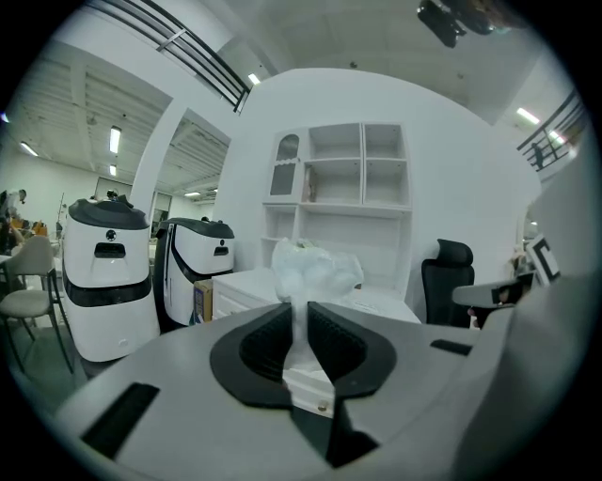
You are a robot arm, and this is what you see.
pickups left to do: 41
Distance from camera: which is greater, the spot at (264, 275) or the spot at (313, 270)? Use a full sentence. Between the spot at (264, 275) and the spot at (313, 270), the one lying at greater depth is the spot at (264, 275).
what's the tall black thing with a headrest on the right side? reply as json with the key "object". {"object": "office chair"}
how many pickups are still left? 41 pickups
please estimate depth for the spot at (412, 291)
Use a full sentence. From the lens, the spot at (412, 291) is about 0.812 m away.
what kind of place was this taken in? it's a big indoor room with white walls and overhead lights, like an office or workshop.
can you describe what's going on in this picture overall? a gripper with two black fingers points toward a white desk with a hutch of mostly empty shelves, and a translucent plastic bag sits just beyond the fingers. two bulky white and black machines stand on the left, with a light-coloured chair at the far left. there are railings up high and strip lights on the ceiling.
